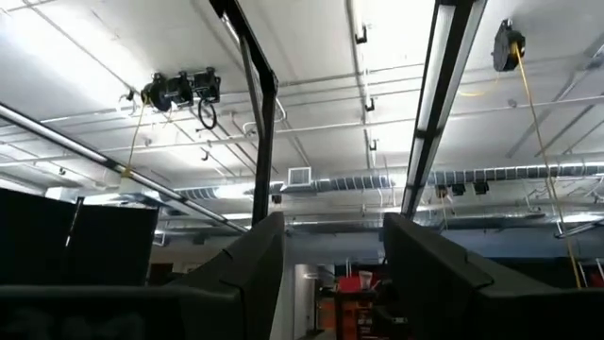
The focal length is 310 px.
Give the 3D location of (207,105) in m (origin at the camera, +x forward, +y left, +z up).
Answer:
(2.924, 0.920, 0.638)

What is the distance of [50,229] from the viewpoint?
6.543ft

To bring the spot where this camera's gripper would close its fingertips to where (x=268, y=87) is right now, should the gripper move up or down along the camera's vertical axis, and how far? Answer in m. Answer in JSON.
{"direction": "up", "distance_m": 0.288}

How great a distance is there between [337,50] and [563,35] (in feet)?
5.12

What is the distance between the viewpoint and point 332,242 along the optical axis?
516.4 cm

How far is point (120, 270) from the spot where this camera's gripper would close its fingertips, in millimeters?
2274

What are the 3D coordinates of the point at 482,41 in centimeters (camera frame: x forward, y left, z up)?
(217.9, -128.9, 94.0)

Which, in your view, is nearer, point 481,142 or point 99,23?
point 99,23

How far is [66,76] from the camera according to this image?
2633 millimetres

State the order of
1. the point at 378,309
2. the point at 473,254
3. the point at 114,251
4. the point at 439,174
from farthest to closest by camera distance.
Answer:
the point at 439,174, the point at 114,251, the point at 378,309, the point at 473,254

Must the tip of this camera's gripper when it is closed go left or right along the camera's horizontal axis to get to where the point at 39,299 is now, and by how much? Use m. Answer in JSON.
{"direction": "left", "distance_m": 0.041}

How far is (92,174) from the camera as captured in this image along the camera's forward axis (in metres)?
4.22

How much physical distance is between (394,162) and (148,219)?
9.349 ft

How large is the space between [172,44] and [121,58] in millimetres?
486

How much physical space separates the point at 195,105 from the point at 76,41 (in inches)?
39.54

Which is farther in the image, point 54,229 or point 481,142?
point 481,142

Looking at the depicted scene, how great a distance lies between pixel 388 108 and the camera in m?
2.92

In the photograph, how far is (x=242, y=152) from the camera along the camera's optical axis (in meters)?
3.79

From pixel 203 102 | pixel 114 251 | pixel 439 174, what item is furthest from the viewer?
pixel 439 174

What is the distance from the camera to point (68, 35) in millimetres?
2272

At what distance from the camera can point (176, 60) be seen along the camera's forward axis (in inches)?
98.06

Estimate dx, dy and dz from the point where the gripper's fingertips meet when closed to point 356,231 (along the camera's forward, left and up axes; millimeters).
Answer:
(4939, -863, -968)

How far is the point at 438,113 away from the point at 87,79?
2881 mm

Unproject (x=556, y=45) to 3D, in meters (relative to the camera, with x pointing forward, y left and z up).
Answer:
(2.184, -1.822, 0.908)

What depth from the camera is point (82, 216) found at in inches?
82.48

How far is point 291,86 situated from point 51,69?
6.654 ft
